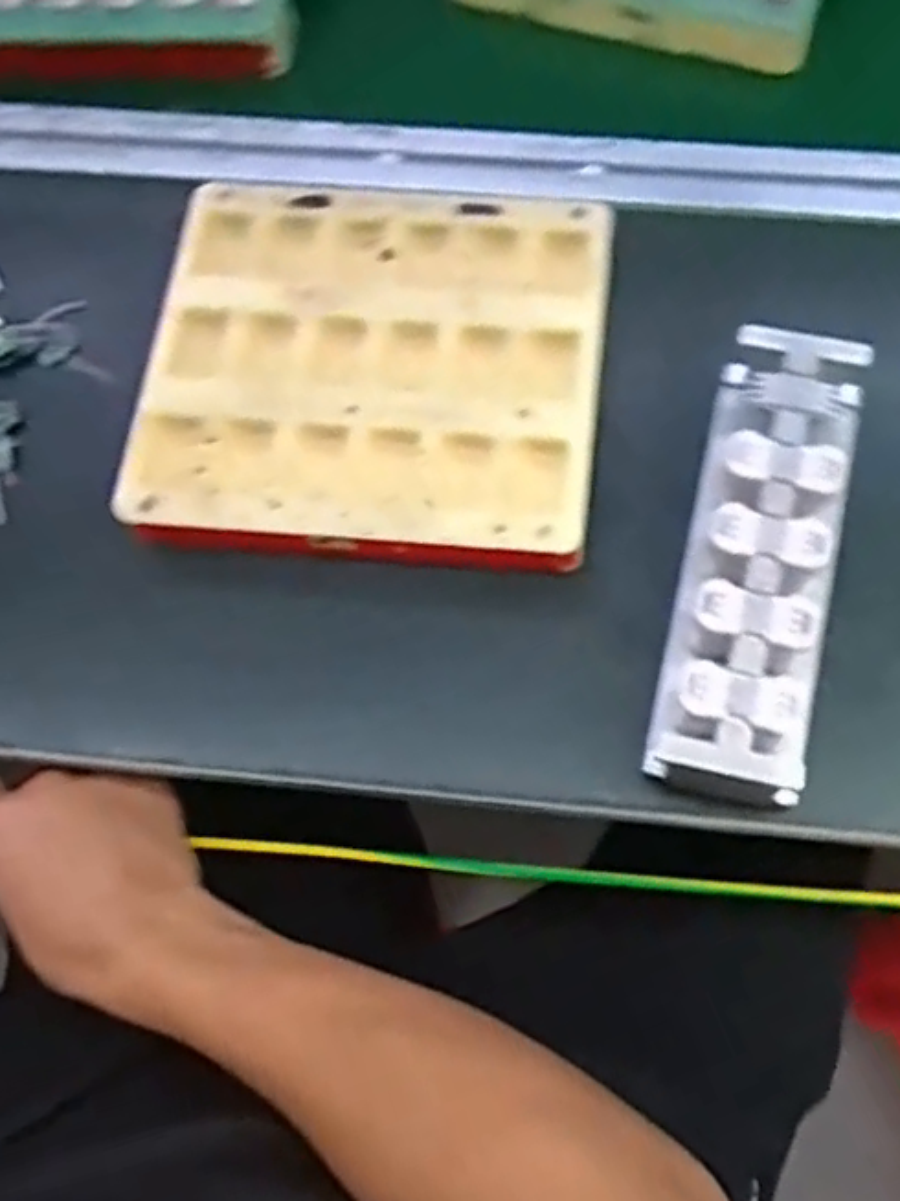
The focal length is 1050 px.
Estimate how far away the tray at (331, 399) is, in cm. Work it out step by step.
Endpoints: (141, 378), (600, 375)
Physical size ≈ 20.6 cm
Size in pixels = √((600 - 141)² + (378 - 375)²) = 459 px
Depth = focal length × physical size / size in pixels = 1050 × 20.6 / 459 = 47.1 cm
